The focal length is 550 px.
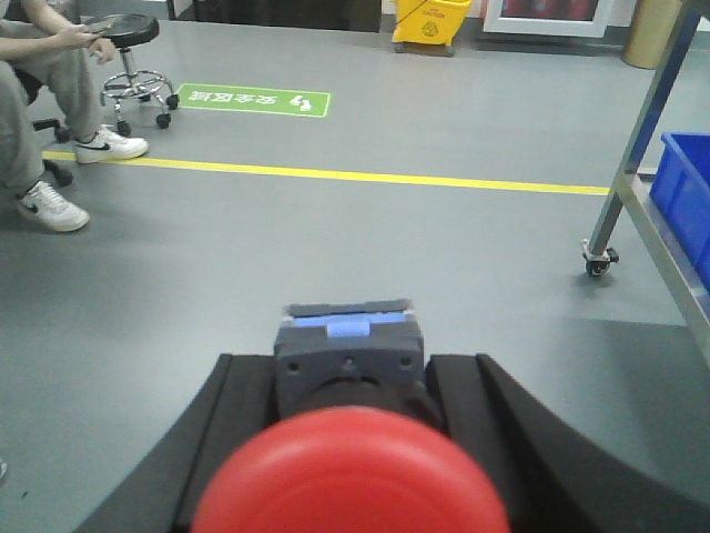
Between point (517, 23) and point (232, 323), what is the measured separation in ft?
8.363

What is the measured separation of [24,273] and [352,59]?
208.7 centimetres

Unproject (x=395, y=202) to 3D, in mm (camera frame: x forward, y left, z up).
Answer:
(2026, -154, 170)

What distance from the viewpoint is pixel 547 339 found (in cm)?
153.2

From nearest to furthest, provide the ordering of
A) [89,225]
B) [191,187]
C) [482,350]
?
[482,350] < [89,225] < [191,187]

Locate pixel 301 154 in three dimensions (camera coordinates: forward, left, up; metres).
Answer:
(2.280, 0.218, 0.390)

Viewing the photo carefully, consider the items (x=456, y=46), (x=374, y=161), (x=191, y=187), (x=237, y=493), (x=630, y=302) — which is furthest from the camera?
(x=456, y=46)

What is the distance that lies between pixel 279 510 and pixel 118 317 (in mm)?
1638

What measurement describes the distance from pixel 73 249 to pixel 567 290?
5.142ft

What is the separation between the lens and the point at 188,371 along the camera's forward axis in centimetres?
142.0

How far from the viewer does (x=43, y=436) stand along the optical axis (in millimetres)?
1274

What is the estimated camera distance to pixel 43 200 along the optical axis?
1.847 m

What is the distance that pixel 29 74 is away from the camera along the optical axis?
1888 mm

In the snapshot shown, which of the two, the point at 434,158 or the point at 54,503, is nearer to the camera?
the point at 54,503

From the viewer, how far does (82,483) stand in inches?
46.83

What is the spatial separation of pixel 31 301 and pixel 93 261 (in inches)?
8.29

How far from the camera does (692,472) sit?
1234 millimetres

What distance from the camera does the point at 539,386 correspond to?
1.404 metres

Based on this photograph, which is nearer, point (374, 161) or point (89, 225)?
point (89, 225)

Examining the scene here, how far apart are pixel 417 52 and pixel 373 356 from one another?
131.05 inches

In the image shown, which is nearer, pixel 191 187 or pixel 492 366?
pixel 492 366

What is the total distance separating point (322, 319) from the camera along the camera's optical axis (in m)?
0.120

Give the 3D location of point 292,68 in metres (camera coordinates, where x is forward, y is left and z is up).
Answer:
(3.004, 0.335, 0.985)
